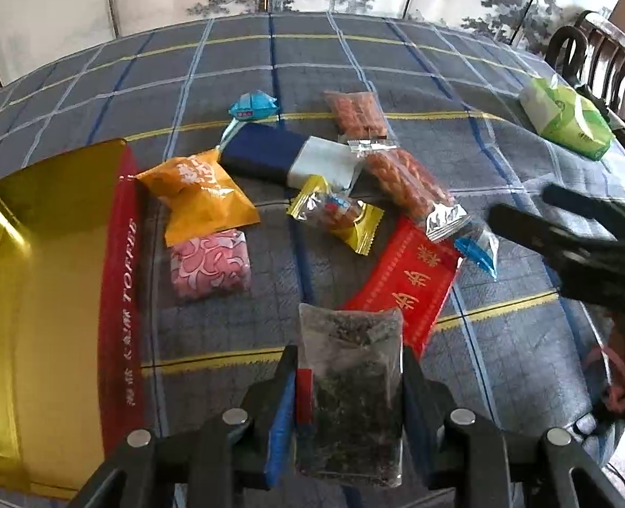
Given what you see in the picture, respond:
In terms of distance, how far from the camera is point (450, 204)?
0.751 ft

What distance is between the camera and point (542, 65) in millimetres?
528

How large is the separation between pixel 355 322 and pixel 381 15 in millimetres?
1190

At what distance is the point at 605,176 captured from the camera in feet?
1.012

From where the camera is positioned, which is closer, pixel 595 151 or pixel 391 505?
pixel 391 505

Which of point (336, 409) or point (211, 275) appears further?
point (211, 275)

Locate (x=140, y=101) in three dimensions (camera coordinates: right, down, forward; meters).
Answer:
(-0.204, -0.176, 0.310)

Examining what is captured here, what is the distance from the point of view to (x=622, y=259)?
10.5 cm

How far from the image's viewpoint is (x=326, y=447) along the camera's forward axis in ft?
0.301

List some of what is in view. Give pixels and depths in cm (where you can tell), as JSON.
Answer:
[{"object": "dark packet", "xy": [351, 379], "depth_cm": 9.9}, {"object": "checked tablecloth", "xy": [380, 60], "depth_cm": 38.5}, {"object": "open gold tin", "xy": [24, 284]}]

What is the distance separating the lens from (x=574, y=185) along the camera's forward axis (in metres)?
0.297

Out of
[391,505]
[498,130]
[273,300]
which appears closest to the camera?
[391,505]

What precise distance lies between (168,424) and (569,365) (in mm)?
289

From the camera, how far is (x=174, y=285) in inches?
7.35

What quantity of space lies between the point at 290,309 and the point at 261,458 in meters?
0.136

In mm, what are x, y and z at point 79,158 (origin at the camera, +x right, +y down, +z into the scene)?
(-191, -78, 207)

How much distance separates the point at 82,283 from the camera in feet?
0.656

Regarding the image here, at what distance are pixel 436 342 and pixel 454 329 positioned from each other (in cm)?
1.7
